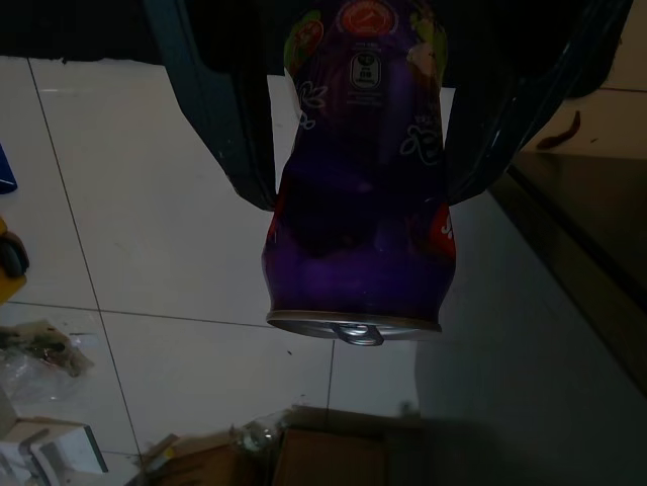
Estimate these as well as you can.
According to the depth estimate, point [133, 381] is 912 millimetres from the camera.
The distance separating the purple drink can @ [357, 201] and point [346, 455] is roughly 877 millimetres.
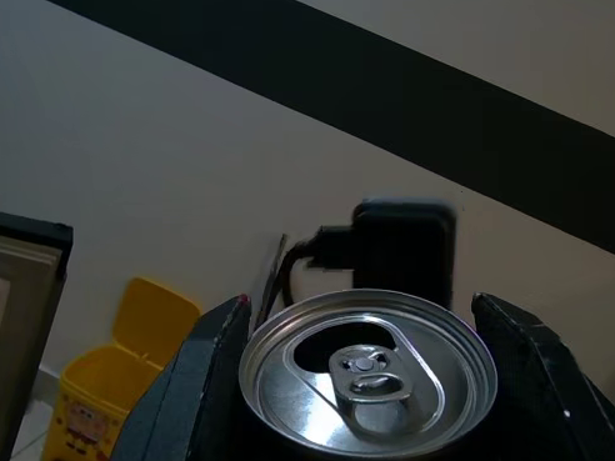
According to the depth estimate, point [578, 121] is 961 millimetres from the camera.
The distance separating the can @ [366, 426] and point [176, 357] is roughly 34 millimetres.
